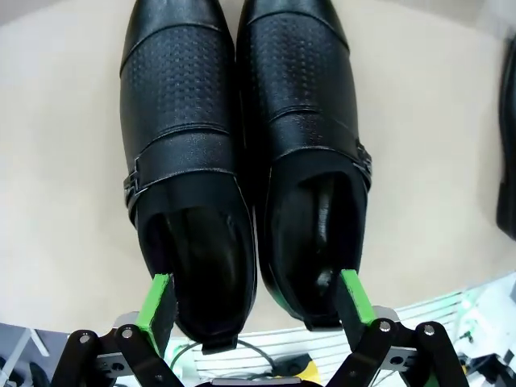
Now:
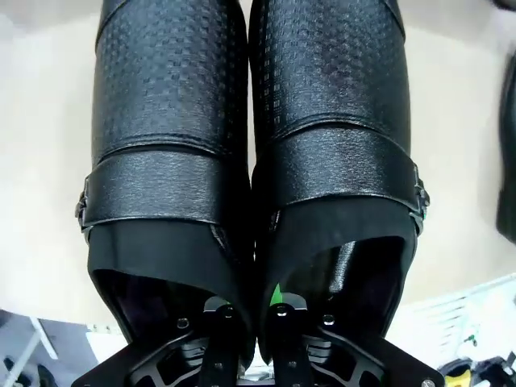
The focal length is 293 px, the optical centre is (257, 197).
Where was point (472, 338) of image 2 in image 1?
[468, 334]
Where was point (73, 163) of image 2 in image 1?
[33, 159]
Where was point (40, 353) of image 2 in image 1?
[31, 350]
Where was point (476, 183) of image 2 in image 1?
[475, 175]
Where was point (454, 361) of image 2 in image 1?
hidden
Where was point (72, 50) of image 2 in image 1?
[30, 38]
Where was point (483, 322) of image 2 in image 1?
[479, 318]
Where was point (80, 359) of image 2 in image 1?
hidden
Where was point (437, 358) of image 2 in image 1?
hidden
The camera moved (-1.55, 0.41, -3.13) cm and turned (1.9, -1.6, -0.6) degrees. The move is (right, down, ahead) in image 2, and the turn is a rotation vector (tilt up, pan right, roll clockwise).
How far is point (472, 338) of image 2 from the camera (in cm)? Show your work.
Match in image 1: (468, 334)
Lens distortion: too large to triangulate
Depth by eye: about 51.9 cm
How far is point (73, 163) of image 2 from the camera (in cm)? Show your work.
Match in image 1: (33, 159)
Lens distortion: too large to triangulate
Depth by eye: about 24.1 cm
